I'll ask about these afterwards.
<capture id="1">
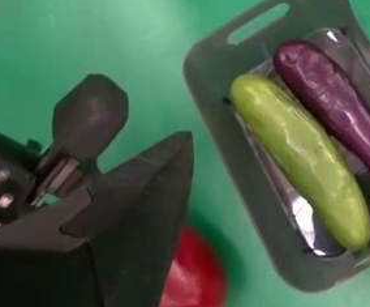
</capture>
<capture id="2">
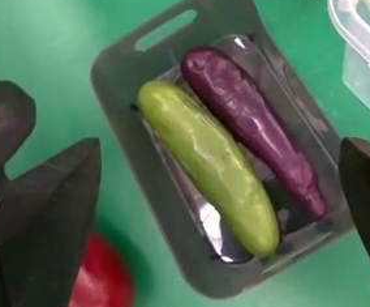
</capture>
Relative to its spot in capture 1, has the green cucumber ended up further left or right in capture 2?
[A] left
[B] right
[A]
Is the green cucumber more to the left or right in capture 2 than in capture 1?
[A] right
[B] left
[B]
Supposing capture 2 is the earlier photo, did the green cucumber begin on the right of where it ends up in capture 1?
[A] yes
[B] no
[B]
